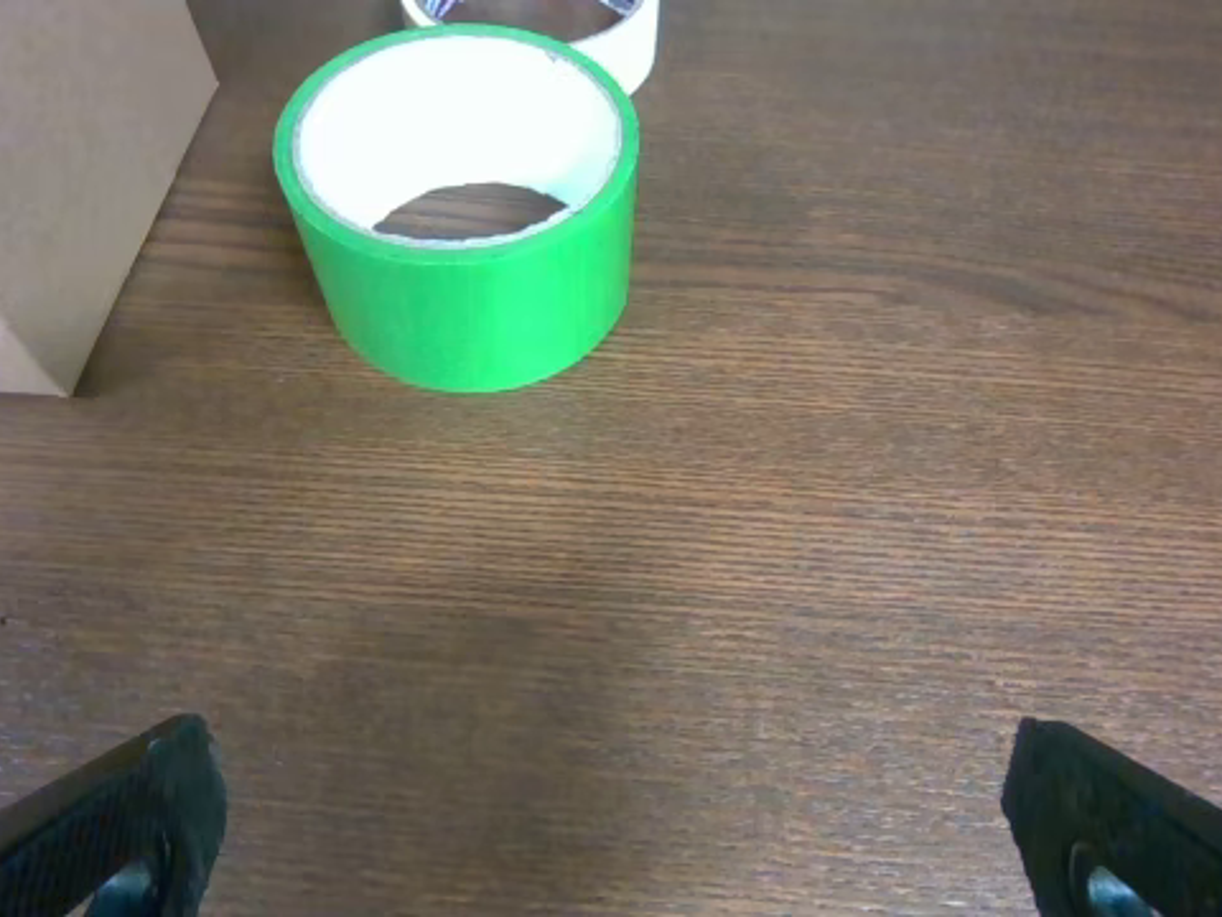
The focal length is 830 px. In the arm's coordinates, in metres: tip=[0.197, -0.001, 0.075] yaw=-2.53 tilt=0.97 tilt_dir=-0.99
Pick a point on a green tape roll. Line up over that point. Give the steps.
Green tape roll: at (459, 207)
Where the gripper would land: (601, 844)
Gap right in the picture ~ -0.048 m
Gap up in the picture ~ 0.182 m
Picture right, in the arm's axes = (cos(yaw), sin(yaw)) = (cos(-2.53), sin(-2.53)) = (-0.819, -0.574)
Picture up, in the arm's axes = (-sin(yaw), cos(yaw)) = (0.574, -0.819)
Move = gap right * picture right + gap up * picture up = -0.048 * (-0.819, -0.574) + 0.182 * (0.574, -0.819) = (0.144, -0.122) m
Goal = tip + move = (0.197, -0.001) + (0.144, -0.122) = (0.341, -0.123) m
Length of the move = sqrt(0.144**2 + (-0.122)**2) = 0.189 m
Lined up before the move (within 0.02 m)? 0.189 >= 0.02, so no
